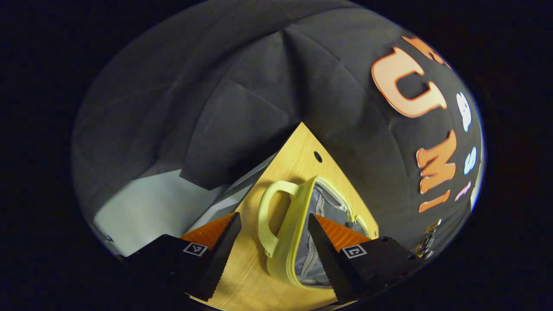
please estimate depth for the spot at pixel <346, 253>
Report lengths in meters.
Maybe 0.062 m.
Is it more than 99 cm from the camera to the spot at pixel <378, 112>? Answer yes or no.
No
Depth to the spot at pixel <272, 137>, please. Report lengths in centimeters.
It's 70.6 cm away.
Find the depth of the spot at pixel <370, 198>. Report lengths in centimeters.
About 73.9 cm.
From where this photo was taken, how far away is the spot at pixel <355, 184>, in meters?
Roughly 0.740 m from the viewpoint.
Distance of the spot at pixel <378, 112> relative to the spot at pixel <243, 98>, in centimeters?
Around 58.1 cm.
